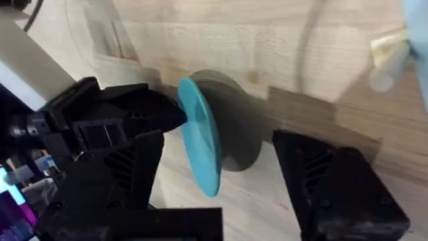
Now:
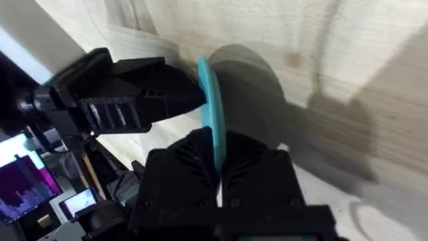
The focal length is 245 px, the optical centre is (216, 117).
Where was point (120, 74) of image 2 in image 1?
[108, 99]
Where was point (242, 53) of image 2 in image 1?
[212, 74]
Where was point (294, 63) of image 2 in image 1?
[254, 80]
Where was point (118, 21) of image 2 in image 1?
[103, 51]
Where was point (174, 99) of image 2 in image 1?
[156, 117]
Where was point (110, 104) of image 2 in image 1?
[100, 126]
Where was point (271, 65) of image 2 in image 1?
[236, 82]
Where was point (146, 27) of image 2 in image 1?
[129, 55]
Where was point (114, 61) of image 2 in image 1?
[102, 88]
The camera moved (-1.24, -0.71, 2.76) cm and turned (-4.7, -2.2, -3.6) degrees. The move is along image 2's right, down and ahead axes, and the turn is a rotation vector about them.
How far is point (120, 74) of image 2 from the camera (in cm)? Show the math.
Match in image 1: (108, 99)
Lens distortion: small
Without the rotation = (108, 99) rotated by (4.7, 2.2, 3.6) degrees = (120, 73)
Disparity in y = 73 - 74 = -1 px, too small to triangulate
Depth by eye ≈ 23.0 cm
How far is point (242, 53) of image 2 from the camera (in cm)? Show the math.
Match in image 1: (212, 74)
Lens distortion: small
Without the rotation = (212, 74) rotated by (4.7, 2.2, 3.6) degrees = (225, 53)
Disparity in x = 225 - 242 = -17 px
Pixels from centre = 225 - 216 = 9 px
Depth = (focal length * move right - pixels from centre * move ahead) / disparity = (245 * (-1.24) - 9 * 2.76) / (-17) = (-303.8 - 24.84) / (-17) = -328.64 / (-17) = 19.3 cm
